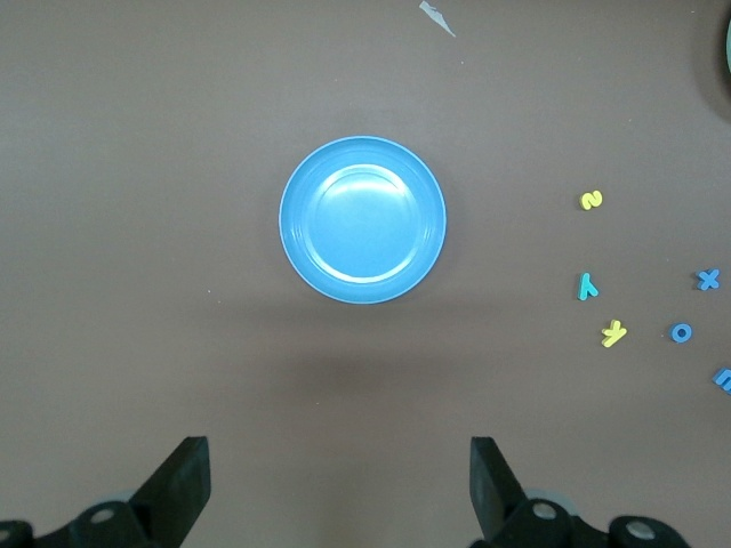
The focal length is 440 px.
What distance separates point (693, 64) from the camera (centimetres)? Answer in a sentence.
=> From the lens, point (693, 64) is about 51.7 cm away.
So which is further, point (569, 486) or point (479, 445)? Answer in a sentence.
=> Of point (569, 486) and point (479, 445), the more remote from the camera is point (569, 486).
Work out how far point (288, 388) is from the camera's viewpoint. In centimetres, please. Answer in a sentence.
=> The camera is separated from point (288, 388) by 58.1 cm.
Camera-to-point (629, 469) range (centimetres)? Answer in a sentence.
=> Looking through the camera, point (629, 469) is about 59.8 cm away.
